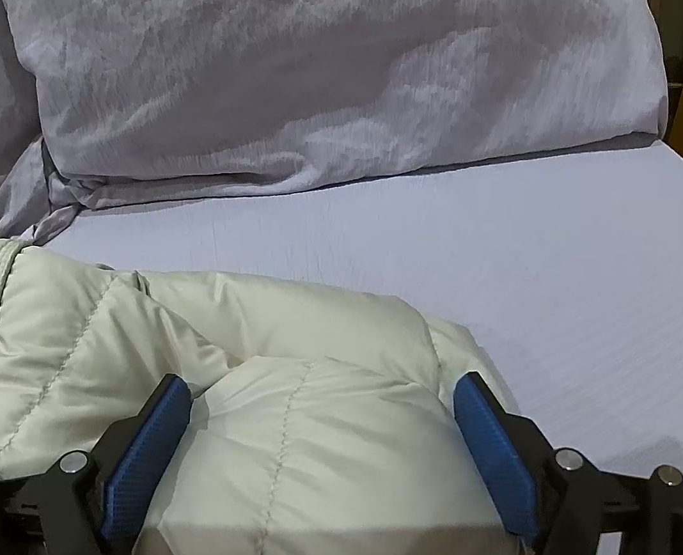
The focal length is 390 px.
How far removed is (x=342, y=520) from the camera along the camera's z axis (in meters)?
0.068

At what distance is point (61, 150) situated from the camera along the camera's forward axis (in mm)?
240

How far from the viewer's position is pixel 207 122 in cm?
22.8

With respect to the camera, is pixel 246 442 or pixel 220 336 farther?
pixel 220 336

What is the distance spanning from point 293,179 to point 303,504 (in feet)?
0.722

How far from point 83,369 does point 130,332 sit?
0.020m

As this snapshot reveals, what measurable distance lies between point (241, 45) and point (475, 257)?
0.179 m

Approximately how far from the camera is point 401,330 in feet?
0.403

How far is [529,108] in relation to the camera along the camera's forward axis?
234mm

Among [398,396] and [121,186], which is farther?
[121,186]

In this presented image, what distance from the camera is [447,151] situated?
246 millimetres

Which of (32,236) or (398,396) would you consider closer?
(398,396)

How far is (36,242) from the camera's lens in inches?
10.37

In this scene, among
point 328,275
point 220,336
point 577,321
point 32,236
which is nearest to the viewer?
point 220,336

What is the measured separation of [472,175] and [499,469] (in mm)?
214

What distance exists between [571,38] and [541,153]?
95 millimetres

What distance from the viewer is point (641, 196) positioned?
22.1cm

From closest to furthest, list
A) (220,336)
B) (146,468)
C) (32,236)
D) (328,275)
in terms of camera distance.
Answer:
(146,468) → (220,336) → (328,275) → (32,236)

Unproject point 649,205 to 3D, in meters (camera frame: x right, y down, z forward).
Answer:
(0.221, -0.051, 0.214)

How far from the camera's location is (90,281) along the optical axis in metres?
0.112

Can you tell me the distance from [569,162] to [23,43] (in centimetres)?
43.0

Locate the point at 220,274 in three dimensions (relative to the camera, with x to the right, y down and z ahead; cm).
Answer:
(-4.3, -0.1, 13.5)

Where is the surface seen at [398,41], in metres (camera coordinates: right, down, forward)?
(0.035, -0.139, 0.202)
